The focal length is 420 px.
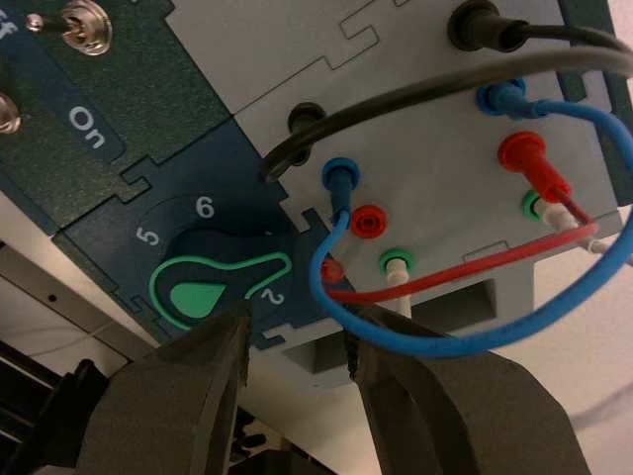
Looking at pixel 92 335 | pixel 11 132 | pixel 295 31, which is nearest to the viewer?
pixel 295 31

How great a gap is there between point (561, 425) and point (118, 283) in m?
0.180

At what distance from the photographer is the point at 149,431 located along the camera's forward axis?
0.217 feet

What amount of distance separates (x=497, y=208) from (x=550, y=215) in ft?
0.057

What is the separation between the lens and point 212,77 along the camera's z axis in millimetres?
138

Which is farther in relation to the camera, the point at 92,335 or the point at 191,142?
the point at 92,335

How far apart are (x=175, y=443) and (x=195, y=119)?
4.42 inches

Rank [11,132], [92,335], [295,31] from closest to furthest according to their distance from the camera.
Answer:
1. [295,31]
2. [11,132]
3. [92,335]

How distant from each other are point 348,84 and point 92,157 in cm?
10.1

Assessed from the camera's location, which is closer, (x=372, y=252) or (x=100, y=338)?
(x=372, y=252)

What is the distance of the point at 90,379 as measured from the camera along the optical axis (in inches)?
15.55

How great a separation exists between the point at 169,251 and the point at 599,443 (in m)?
0.399

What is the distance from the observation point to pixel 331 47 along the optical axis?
132mm

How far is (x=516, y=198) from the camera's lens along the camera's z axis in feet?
0.519

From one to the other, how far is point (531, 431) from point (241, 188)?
120mm

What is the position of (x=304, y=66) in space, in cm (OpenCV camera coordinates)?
(-0.4, -5.5, 13.6)

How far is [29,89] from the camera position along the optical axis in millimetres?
142

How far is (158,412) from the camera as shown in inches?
2.67

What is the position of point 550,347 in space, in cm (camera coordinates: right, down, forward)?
(16.6, 7.9, 31.8)

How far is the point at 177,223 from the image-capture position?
171 millimetres

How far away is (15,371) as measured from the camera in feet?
1.169

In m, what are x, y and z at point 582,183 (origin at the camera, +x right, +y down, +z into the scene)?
(0.090, -0.018, 0.154)
